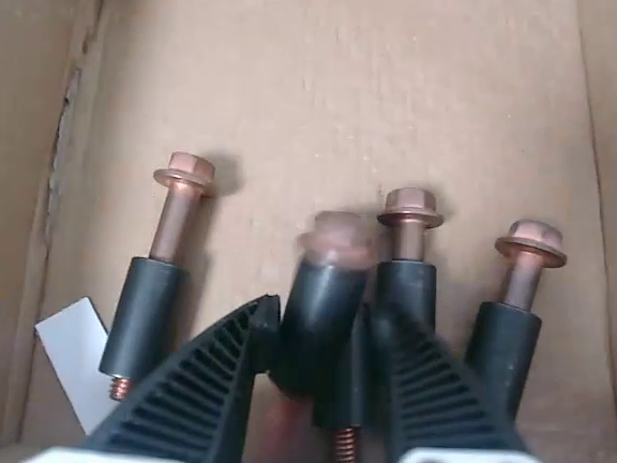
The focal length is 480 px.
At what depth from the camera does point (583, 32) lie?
175mm

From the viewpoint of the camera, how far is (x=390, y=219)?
15.1 centimetres

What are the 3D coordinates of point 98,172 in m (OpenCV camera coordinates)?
(-0.071, -0.020, 0.166)

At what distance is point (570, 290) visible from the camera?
0.156m

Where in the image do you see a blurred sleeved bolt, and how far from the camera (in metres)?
(326, 285), 0.113 metres

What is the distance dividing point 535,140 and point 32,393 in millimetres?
183

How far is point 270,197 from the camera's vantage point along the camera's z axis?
0.164 m

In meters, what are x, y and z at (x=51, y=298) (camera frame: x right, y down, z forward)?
(-0.081, 0.021, 0.156)

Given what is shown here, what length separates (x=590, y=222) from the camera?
0.527 ft

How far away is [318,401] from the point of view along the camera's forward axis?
126mm

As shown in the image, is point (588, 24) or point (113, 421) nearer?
point (113, 421)

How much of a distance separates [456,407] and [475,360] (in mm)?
57

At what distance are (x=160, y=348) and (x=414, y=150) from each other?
105 millimetres

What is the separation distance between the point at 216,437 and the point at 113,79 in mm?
138

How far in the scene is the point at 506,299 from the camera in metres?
0.143

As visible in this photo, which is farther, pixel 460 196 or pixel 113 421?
pixel 460 196

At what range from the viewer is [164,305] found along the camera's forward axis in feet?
0.466

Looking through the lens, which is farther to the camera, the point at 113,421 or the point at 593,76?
the point at 593,76
